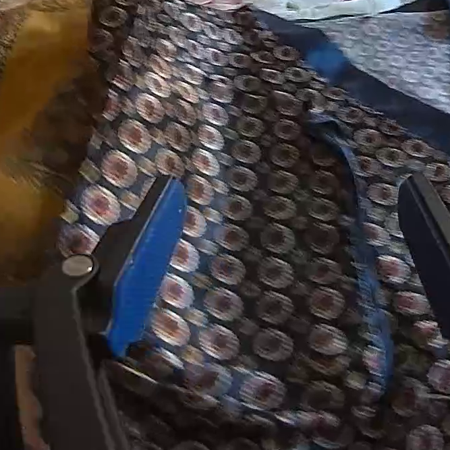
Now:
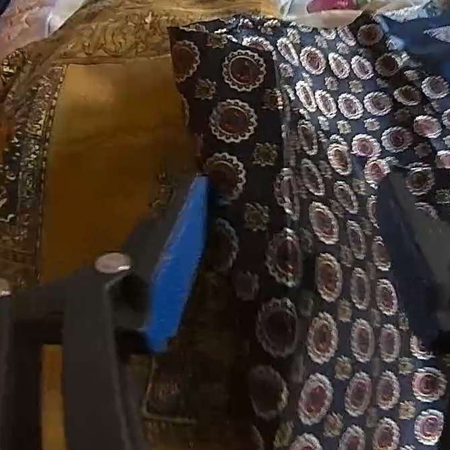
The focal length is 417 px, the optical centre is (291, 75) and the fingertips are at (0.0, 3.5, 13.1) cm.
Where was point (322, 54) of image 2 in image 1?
[200, 20]
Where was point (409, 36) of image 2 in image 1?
[276, 22]
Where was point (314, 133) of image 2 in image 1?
[173, 53]
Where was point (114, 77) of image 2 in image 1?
[59, 18]
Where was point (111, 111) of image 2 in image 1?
[52, 36]
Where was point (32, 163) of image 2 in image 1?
out of view
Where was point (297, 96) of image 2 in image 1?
[167, 32]
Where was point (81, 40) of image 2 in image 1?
out of view
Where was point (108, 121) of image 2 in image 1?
[48, 41]
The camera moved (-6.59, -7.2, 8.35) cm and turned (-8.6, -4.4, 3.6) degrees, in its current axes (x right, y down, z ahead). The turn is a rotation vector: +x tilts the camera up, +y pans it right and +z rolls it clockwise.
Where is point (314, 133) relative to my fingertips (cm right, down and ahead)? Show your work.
Same point in image 1: (173, 53)
Lens distortion: small
With the camera's turn undone = (173, 53) rotated by (8.6, 4.4, -3.6) degrees = (202, -3)
Disparity in y = -3 - 133 = -136 px
Pixels from centre = -3 - 75 = -78 px
Depth = (focal length × move down - pixels from centre × move ahead) / disparity = (417 × (-7.2) - (-78) × 8.35) / (-136) = (-3002.4 - (-651.3)) / (-136) = -2351.1 / (-136) = 17.3 cm
Right of the camera = (x - centre x) × depth / focal length = (314 - 291) × 17.3 / 417 = 1.0 cm
Down from the camera = (y - centre y) × depth / focal length = (133 - 75) × 17.3 / 417 = 2.4 cm
Offset = (right, down, depth) - fingertips = (1.0, 2.4, 17.3) - (0.0, 3.5, 13.1) = (1.0, -1.1, 4.2) cm
Between the fingers? no
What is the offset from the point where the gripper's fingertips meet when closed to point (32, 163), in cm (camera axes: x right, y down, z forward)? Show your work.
Same point in image 1: out of view, so can't triangulate
Depth by eye ≈ 15.2 cm
Right of the camera ≈ -11.2 cm
Down from the camera ≈ 3.8 cm
Offset = (right, down, depth) - fingertips = (-11.2, 3.8, 15.2) - (0.0, 3.5, 13.1) = (-11.2, 0.3, 2.1) cm
Between the fingers? no
